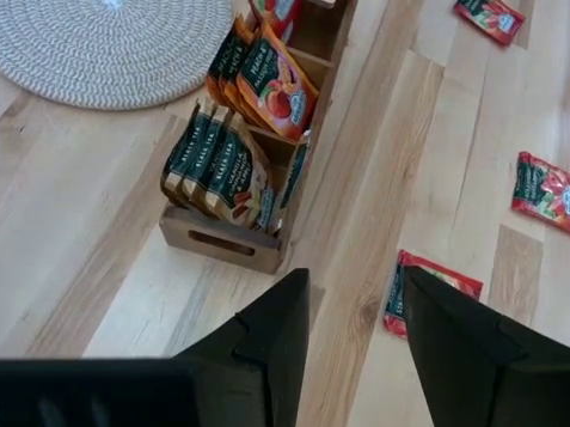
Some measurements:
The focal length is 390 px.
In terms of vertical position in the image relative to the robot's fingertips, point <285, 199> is further up.
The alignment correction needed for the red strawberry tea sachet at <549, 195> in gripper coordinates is 20 cm right and 5 cm down.
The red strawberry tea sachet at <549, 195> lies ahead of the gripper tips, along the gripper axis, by 26 cm.
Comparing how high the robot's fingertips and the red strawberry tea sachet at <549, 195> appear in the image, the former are lower.
